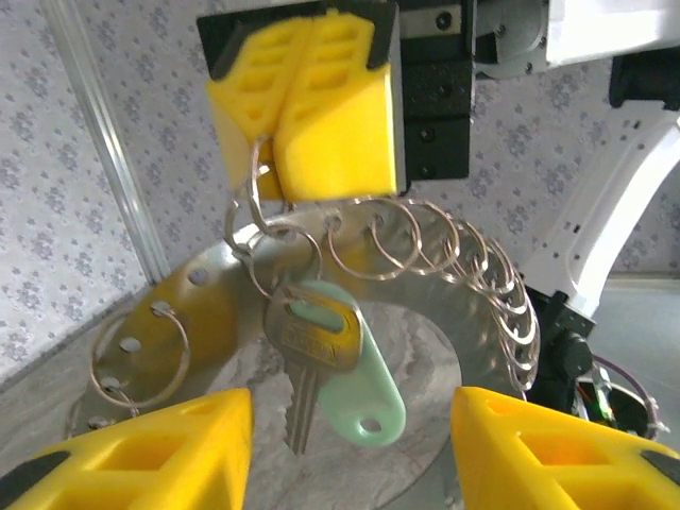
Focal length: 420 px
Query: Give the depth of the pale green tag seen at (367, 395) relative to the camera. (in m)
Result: 0.101
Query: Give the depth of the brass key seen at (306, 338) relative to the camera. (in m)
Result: 0.099
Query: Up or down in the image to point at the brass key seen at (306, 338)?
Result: up
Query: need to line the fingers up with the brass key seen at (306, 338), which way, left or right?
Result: left
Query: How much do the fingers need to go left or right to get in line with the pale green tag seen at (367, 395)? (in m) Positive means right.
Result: +0.004
